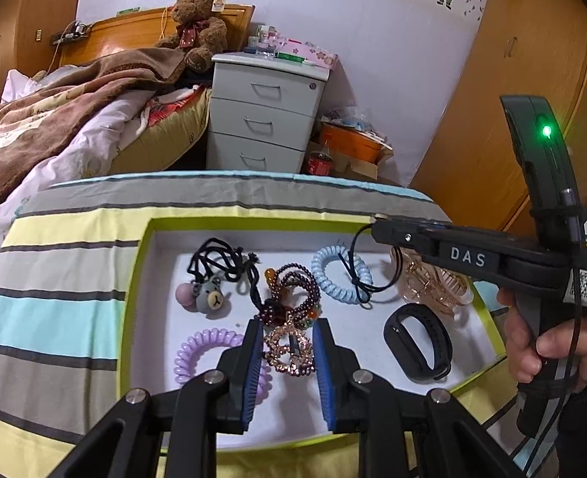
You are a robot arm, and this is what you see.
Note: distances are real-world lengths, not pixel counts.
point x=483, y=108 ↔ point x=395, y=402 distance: 110.3 cm
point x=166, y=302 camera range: 15.8 cm
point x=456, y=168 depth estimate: 89.7 cm
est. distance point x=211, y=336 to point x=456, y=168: 110.1 cm
